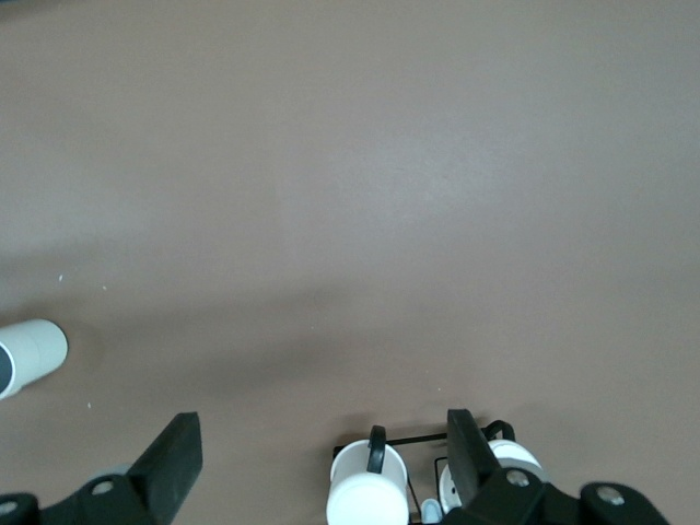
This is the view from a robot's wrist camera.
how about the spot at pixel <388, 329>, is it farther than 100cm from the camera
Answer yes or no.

No.

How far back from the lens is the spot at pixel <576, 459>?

Approx. 59.0cm.

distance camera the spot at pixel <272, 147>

Approx. 56.1cm.

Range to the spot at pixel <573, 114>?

Approx. 54.7cm.

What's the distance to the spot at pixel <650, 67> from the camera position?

Approx. 53.8cm.

